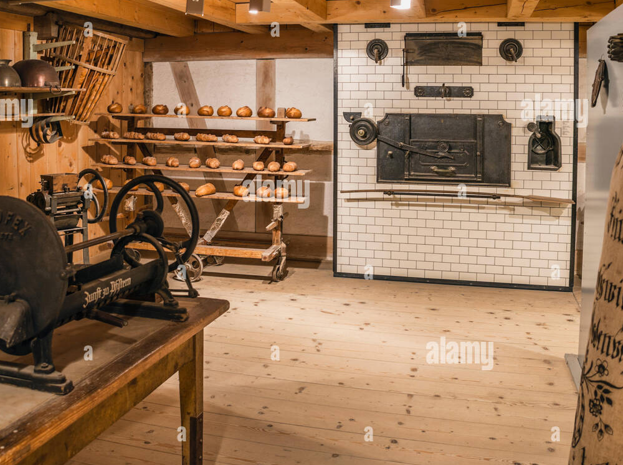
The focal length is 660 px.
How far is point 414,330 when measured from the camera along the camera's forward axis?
5.08m

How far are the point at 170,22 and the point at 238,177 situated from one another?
1.81 meters

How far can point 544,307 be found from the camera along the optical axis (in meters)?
5.84

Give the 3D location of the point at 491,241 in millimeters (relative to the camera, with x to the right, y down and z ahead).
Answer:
(1735, 83, 6477)

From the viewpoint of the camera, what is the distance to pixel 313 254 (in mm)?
7381

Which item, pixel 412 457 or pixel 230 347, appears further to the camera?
pixel 230 347

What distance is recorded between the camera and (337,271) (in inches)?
269

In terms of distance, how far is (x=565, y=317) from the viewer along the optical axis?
556 cm

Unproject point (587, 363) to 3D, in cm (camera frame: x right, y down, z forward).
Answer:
(79, 38, 196)

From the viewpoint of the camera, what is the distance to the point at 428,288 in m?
6.44

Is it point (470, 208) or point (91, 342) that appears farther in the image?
point (470, 208)

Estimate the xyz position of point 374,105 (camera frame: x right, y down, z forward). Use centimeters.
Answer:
(62, -125, 653)

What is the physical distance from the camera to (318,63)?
7092 millimetres

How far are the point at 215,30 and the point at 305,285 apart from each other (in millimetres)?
3055

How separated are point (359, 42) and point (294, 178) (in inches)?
63.2

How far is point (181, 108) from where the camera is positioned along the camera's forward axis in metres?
6.76

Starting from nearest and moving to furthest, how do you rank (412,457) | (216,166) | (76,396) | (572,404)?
(76,396)
(412,457)
(572,404)
(216,166)

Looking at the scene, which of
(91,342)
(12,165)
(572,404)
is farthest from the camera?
(12,165)

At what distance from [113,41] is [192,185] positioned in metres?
1.90

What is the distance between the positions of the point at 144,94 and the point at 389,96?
299 centimetres

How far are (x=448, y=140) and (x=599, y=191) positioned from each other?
263cm

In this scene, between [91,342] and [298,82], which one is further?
[298,82]

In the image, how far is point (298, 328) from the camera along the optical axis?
507 centimetres
